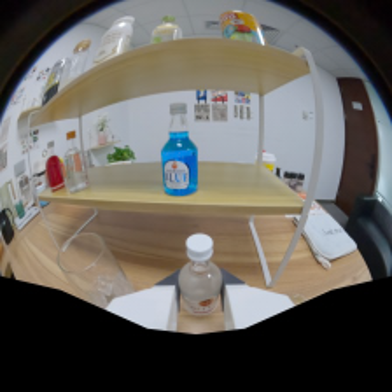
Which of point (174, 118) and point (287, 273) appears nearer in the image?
point (174, 118)

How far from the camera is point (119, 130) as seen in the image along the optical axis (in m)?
1.63

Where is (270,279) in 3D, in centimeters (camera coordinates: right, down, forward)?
(13.1, 14.5, 21.8)

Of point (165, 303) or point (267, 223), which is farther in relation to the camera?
point (267, 223)

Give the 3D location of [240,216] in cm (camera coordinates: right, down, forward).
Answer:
(12.6, 5.4, 41.8)

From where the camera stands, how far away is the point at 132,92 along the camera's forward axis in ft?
0.72

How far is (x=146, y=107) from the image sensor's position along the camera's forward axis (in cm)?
170.3

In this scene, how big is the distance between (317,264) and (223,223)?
267 mm

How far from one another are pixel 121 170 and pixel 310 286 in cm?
43.8

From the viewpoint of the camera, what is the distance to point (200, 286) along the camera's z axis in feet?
0.31

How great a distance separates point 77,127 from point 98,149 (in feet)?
1.32

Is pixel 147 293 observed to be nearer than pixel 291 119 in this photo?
Yes

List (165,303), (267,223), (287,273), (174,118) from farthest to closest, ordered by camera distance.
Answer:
(267,223), (287,273), (174,118), (165,303)

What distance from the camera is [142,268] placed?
253mm

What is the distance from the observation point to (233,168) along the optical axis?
0.885 feet

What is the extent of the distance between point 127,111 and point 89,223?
1.93m

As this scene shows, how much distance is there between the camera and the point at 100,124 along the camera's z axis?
113.3 cm

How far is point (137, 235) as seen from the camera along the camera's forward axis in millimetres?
344

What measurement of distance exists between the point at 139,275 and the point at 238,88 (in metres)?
0.39

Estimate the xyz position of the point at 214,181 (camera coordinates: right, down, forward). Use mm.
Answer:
(25, -22, 209)

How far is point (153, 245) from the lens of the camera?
1.031ft

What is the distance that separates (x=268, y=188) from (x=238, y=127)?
1.81 m

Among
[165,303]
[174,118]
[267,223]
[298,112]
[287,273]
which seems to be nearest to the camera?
[165,303]
